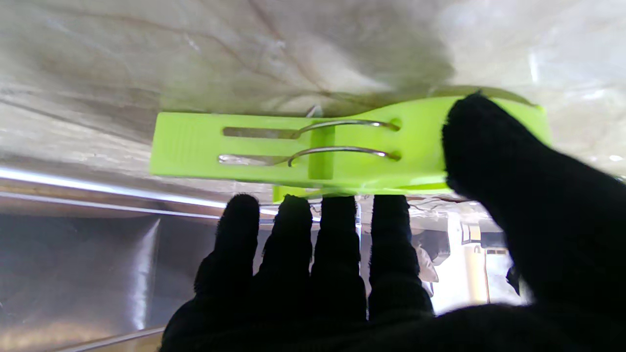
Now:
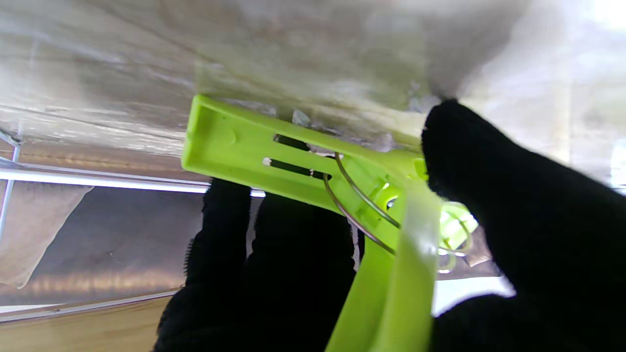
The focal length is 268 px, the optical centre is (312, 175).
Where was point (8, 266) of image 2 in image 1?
out of view
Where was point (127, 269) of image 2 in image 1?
[24, 323]
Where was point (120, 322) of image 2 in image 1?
out of view
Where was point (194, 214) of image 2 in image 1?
[121, 249]
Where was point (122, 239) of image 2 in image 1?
[18, 284]
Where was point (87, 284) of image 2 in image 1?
out of view
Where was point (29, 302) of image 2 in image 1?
out of view
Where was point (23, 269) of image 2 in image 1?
out of view
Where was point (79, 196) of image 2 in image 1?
out of view
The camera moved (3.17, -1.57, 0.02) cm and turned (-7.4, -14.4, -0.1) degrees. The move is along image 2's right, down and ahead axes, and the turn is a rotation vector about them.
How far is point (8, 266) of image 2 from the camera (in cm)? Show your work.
In image 1: out of view, so can't triangulate
Depth by eye: about 38.1 cm
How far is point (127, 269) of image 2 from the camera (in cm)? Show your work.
In image 1: (24, 323)
Lens distortion: too large to triangulate
Depth by eye: about 44.4 cm
